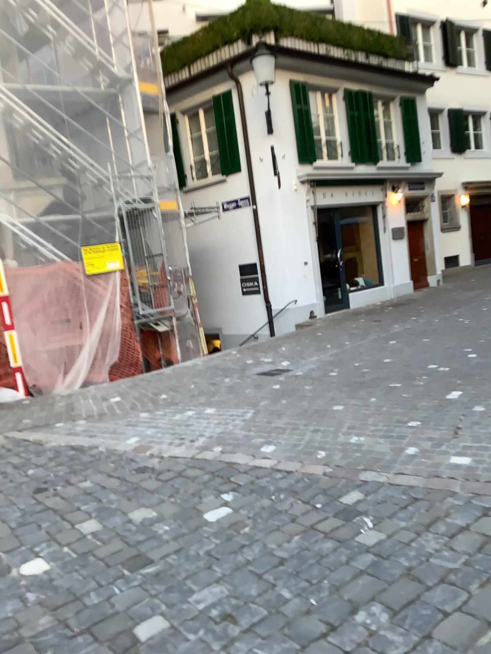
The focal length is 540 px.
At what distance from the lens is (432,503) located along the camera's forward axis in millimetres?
2924

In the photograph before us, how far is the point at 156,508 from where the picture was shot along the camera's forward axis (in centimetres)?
335

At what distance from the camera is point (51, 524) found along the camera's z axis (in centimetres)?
331

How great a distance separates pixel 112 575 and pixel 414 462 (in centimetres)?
197

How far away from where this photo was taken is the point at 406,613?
2.06 meters

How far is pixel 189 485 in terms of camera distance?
365 cm

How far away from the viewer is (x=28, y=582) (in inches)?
104

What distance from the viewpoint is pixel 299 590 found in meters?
2.30

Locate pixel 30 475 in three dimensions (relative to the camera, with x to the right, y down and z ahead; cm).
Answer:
(-167, 122, 422)

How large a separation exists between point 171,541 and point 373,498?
1159 millimetres

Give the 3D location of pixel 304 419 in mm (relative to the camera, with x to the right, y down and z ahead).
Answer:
(534, 884, 4809)

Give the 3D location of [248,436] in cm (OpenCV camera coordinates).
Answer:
(3, 99, 455)

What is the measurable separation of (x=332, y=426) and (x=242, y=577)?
2.18 meters

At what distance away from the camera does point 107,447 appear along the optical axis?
4734 millimetres

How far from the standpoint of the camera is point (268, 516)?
3041mm
